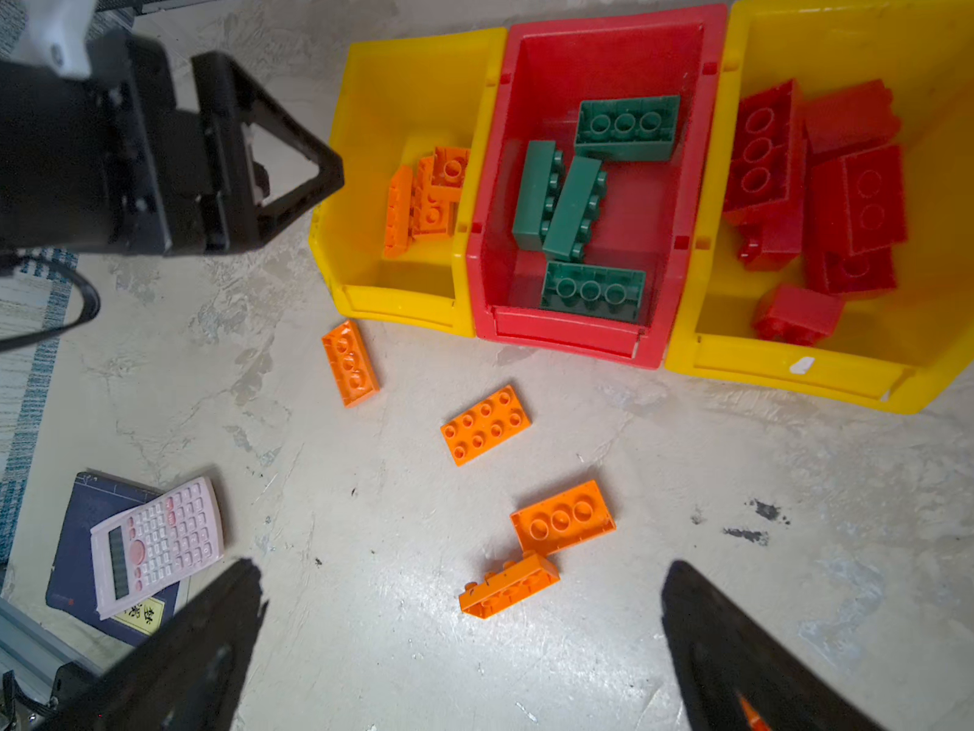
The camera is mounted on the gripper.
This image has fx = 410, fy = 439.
Operator: For the red bricks at 844,190 to reach the thin eight-stud plate at 484,424, which depth direction relative to the camera is needed: farther or closer?
Robot: farther
Operator: Tell me if the red bin at 567,342 is on the right or left side of the gripper as shown in the photo.
Robot: right
Operator: Is the dark green bricks at 567,202 outside the sphere of radius 15 inches centered on the gripper fingertips? Write 1 for yes and 0 for no.
Robot: 0
Operator: Could you work out how the red bricks at 844,190 must move to reach the red bin at 567,342, in terms of the camera's left/right, up/down and forward/back?
Robot: left by 5.0 inches, then down by 2.8 inches, then forward by 2.3 inches
Operator: Toward the red bricks at 844,190: must the thin eight-stud plate at 484,424 shift left or right in the frame?
Robot: right
Operator: Moving the thin eight-stud plate at 484,424 toward the dark green bricks at 567,202: up or down, as seen in the picture?
Robot: up
